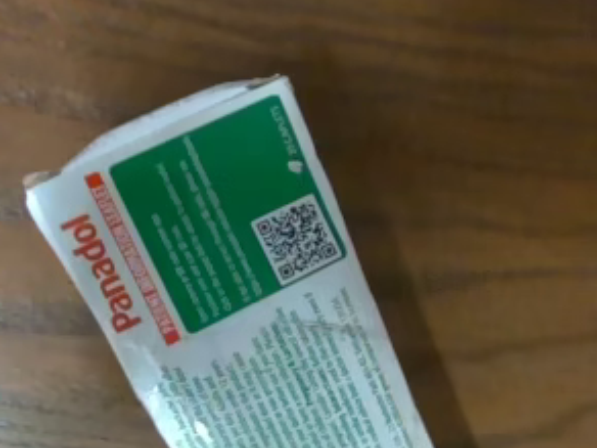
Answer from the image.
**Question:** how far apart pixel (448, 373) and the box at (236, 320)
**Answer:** 69mm

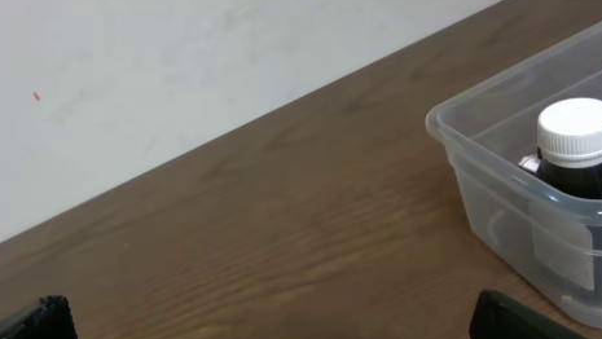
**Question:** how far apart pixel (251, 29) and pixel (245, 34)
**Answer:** 11mm

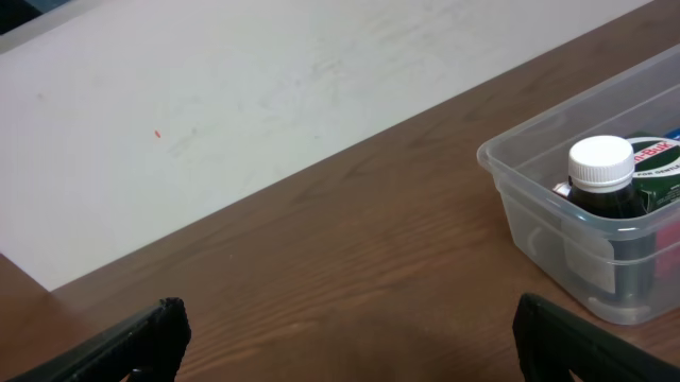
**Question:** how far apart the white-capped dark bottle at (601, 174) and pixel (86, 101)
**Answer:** 666mm

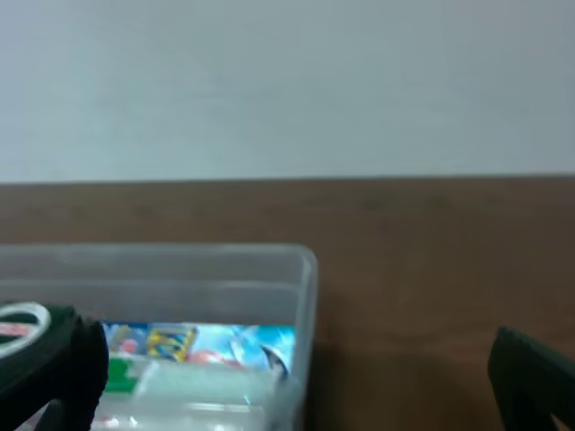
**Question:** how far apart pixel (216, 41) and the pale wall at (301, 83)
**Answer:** 135mm

